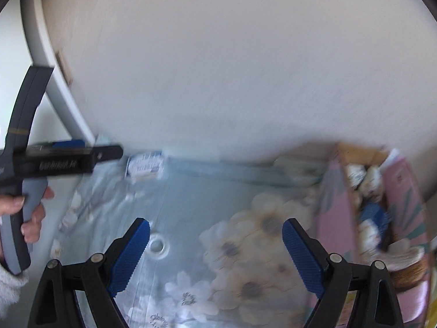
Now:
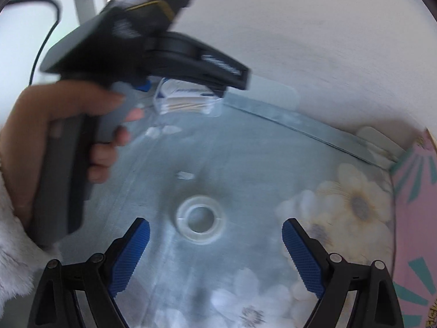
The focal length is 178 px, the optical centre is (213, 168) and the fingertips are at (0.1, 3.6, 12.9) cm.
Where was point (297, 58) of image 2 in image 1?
[205, 128]
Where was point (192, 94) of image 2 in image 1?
[147, 168]
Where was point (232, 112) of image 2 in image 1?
[174, 174]
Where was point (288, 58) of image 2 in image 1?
[199, 129]
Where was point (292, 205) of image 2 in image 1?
[210, 232]
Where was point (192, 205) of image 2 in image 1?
[152, 239]
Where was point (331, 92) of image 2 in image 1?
[240, 142]
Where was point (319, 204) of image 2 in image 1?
[231, 229]
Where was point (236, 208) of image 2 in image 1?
[176, 238]
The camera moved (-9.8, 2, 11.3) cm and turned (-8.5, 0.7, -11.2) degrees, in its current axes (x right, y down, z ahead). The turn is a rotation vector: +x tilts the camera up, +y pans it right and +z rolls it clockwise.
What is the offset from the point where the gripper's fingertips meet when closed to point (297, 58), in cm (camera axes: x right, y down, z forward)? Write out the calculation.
Same point in image 1: (205, 128)
Lens distortion: too large to triangulate
Estimated depth ≈ 16.1 cm
Right of the camera ≈ 9.9 cm
Down from the camera ≈ -12.9 cm
Offset = (right, down, depth) - fingertips = (9.9, -12.9, 16.1) - (0.1, 3.6, 12.9) = (9.8, -16.5, 3.2) cm
Between the fingers? no
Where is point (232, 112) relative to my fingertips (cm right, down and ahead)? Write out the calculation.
Same point in image 1: (174, 174)
Lens distortion: small
Corrected for the turn = (174, 174) rotated by (8.5, -0.7, 11.2) degrees = (174, 140)
Parallax in x = 174 - 232 = -58 px
Pixels from centre = 174 - 213 = -39 px
Depth = (focal length * move right - pixels from centre * move ahead) / parallax = (178 * (-9.8) - (-39) * 11.3) / (-58) = (-1744.4 - (-440.7)) / (-58) = -1303.7 / (-58) = 22.5 cm
Right of the camera ≈ 2.5 cm
Down from the camera ≈ -7.4 cm
Offset = (right, down, depth) - fingertips = (2.5, -7.4, 22.5) - (0.1, 3.6, 12.9) = (2.4, -11.0, 9.6) cm
Between the fingers? no
